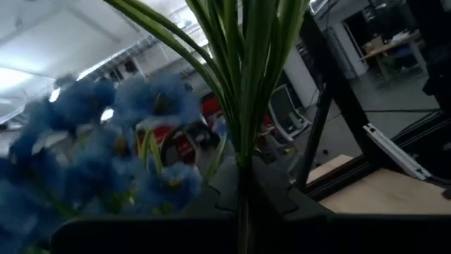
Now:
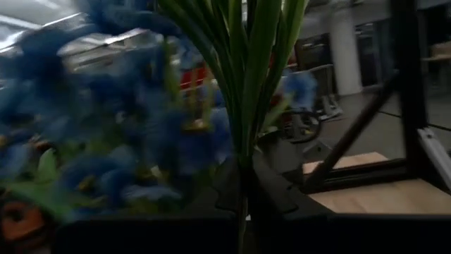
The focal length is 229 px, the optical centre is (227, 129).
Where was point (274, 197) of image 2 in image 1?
on the gripper
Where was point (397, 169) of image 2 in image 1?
[361, 165]
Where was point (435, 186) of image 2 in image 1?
[396, 171]
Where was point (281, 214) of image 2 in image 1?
on the gripper
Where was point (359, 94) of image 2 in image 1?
hidden
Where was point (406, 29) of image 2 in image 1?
[319, 50]
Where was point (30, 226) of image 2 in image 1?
out of view
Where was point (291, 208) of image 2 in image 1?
on the gripper
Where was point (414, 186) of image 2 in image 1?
[379, 176]
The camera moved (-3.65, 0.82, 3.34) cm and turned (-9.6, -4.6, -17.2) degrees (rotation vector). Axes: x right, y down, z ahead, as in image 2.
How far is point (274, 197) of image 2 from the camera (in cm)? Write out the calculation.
Same point in image 1: it moves with the camera, so can't triangulate
Depth by eye ≈ 6.8 cm
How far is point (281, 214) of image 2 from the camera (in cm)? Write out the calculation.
Same point in image 1: it moves with the camera, so can't triangulate
Depth by eye ≈ 6.1 cm
